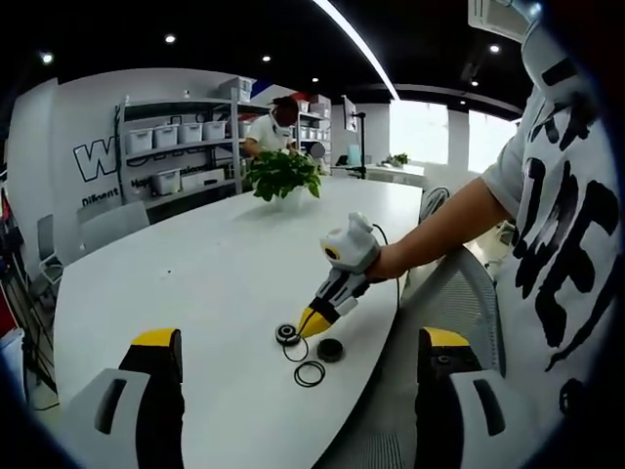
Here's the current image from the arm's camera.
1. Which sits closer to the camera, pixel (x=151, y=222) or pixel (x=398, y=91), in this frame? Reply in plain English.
The nearer one is pixel (x=151, y=222).
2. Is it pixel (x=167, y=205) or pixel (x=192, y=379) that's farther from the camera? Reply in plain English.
Pixel (x=167, y=205) sits farther back.
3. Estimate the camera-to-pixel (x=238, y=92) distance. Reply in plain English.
I'd estimate 2.2 metres.
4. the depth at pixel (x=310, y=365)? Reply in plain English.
0.3 metres from the camera.
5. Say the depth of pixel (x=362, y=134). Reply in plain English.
Roughly 2.0 metres.
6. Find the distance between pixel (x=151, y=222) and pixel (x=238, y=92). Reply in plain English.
2.1 metres
